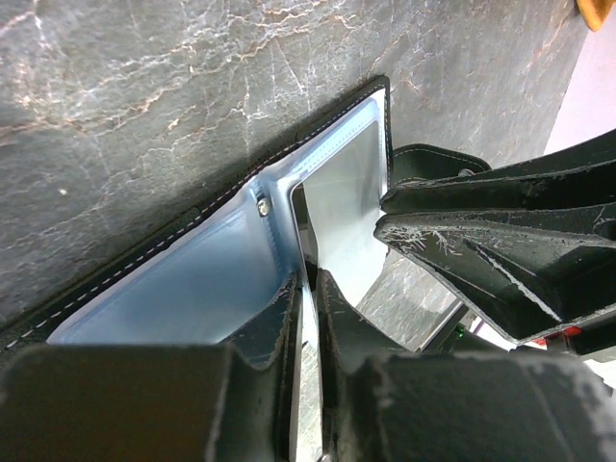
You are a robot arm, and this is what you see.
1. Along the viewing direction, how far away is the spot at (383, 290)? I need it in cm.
24.6 cm.
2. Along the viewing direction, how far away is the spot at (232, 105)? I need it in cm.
10.5 cm.
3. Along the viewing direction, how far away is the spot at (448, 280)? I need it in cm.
16.2 cm.
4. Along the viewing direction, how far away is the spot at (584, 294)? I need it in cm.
14.3 cm.
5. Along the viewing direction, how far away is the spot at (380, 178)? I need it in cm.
17.2 cm.
